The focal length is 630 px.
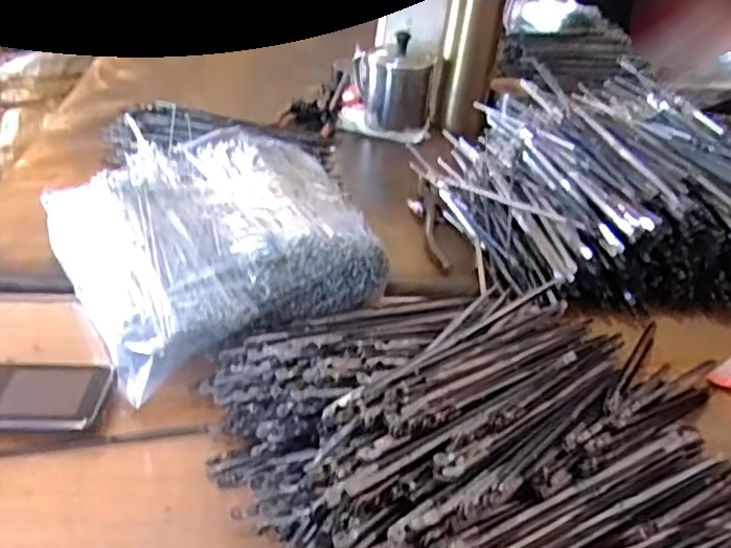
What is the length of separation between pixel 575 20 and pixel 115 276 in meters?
1.019

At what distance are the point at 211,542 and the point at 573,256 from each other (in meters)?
0.336

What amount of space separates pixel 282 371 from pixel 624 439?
7.71 inches

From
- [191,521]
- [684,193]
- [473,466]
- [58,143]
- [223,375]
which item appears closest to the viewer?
[473,466]

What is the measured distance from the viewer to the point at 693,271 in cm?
50.4

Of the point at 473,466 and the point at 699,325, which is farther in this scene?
the point at 699,325

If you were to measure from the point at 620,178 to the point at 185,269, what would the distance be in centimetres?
34.3

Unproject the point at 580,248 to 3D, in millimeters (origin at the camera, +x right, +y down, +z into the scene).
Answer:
(169, -20, 492)

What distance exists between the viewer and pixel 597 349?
411mm

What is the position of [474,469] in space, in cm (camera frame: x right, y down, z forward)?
(4.9, 8.7, 28.1)

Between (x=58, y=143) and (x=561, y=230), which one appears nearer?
(x=561, y=230)

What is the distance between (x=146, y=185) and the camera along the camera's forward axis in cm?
49.7

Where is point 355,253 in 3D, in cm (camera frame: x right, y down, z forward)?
(-0.8, -1.5, 46.3)

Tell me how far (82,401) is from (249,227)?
159 mm

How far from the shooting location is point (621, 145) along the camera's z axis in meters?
0.533

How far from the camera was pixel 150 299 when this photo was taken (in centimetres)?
40.9

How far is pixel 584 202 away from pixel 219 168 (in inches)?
12.17

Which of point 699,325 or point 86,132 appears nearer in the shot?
point 699,325

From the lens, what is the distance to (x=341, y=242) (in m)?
0.457

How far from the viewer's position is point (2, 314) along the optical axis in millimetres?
476

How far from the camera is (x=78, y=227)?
18.88 inches

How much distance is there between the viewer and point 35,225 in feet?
1.748

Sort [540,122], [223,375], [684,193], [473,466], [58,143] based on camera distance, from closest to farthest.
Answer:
1. [473,466]
2. [223,375]
3. [684,193]
4. [540,122]
5. [58,143]
